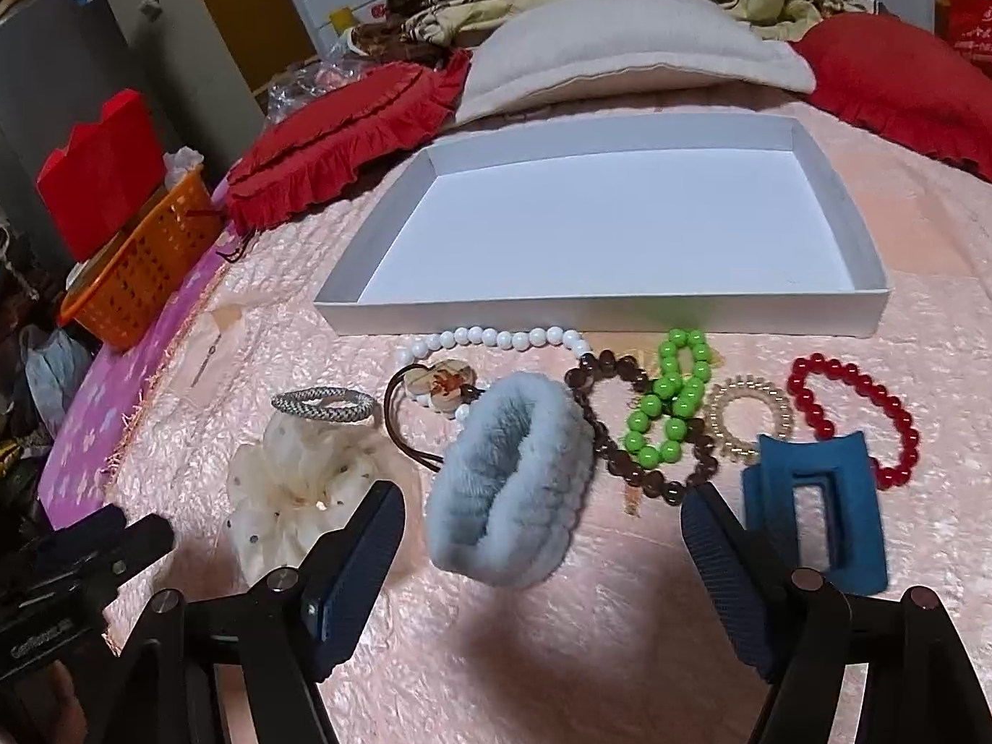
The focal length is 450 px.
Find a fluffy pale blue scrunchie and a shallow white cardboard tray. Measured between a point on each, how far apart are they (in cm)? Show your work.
Fluffy pale blue scrunchie: pixel (504, 503), depth ≈ 14.3 cm
Shallow white cardboard tray: pixel (717, 223), depth ≈ 25.6 cm
Gap in the image plane ≈ 18.8 cm
Depth gap = 25.6 - 14.3 = 11.3 cm
Straight-line distance = √(gap in the image plane² + depth gap²) = √(18.8² + 11.3²) = 21.9 cm
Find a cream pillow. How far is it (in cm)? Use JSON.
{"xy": [601, 43], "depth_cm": 35.4}
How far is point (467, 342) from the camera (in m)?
0.25
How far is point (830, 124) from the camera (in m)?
0.29
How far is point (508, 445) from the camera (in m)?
0.16
